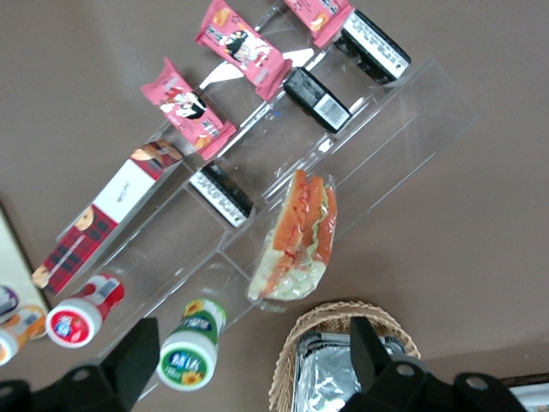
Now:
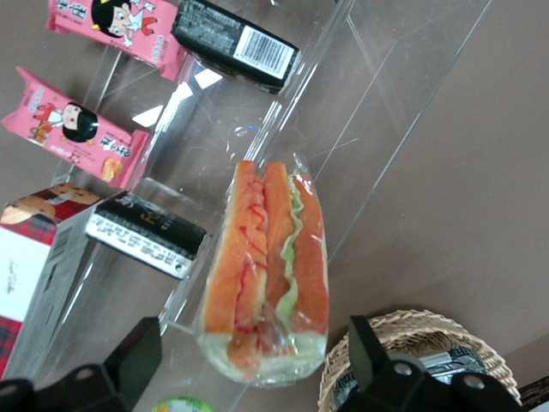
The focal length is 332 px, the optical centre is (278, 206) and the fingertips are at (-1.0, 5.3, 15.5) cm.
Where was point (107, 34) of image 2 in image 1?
[232, 57]
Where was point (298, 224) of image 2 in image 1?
[323, 215]
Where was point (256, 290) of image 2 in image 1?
[298, 239]
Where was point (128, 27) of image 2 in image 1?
[247, 57]
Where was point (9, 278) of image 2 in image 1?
[121, 193]
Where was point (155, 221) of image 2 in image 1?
[230, 187]
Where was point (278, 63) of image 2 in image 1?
[337, 120]
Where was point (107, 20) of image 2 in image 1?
[235, 48]
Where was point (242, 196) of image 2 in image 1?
[296, 191]
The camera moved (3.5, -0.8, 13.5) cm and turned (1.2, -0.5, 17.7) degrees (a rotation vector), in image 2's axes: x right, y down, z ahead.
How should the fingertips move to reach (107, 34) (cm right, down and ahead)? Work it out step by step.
In image 1: (232, 57)
Lens distortion: small
Without the rotation = (232, 57) rotated by (-1.2, 0.5, -17.7) degrees = (194, 86)
Parallax in x = 194 - 107 = 87 px
Pixels from centre = 194 - 278 = -84 px
Depth = (focal length * move right - pixels from centre * move ahead) / parallax = (332 * 3.5 - (-84) * 13.5) / 87 = (1162 - (-1134)) / 87 = 2296 / 87 = 26.4 cm
Right of the camera: about -13.8 cm
Down from the camera: about -13.9 cm
Offset = (right, down, depth) - fingertips = (-13.8, -13.9, 26.4) - (-1.0, 5.3, 15.5) = (-12.8, -19.2, 10.9) cm
Would the fingertips close on that exact spot? no
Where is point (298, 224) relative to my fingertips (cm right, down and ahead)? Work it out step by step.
In image 1: (323, 215)
Lens distortion: small
Without the rotation = (323, 215) rotated by (-1.2, 0.5, -17.7) degrees = (328, 207)
Parallax in x = 328 - 298 = 30 px
Pixels from centre = 328 - 278 = 50 px
Depth = (focal length * move right - pixels from centre * move ahead) / parallax = (332 * 3.5 - 50 * 13.5) / 30 = (1162 - 675) / 30 = 487 / 30 = 16.2 cm
Right of the camera = (x - centre x) * depth / focal length = (298 - 278) * 16.2 / 332 = 1.0 cm
Down from the camera = (y - centre y) * depth / focal length = (224 - 206) * 16.2 / 332 = 0.9 cm
Offset = (right, down, depth) - fingertips = (1.0, 0.9, 16.2) - (-1.0, 5.3, 15.5) = (2.0, -4.4, 0.7) cm
Would the fingertips close on that exact spot? no
